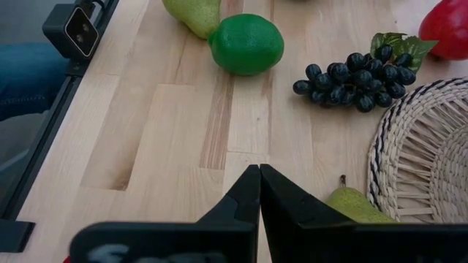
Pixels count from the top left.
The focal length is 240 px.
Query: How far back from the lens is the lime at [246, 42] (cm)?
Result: 24.9 cm
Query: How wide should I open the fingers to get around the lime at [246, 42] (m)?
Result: 0.079 m
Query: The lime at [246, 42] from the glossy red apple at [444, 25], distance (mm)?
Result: 249 mm
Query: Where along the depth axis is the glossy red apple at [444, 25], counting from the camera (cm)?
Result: 28.6 cm
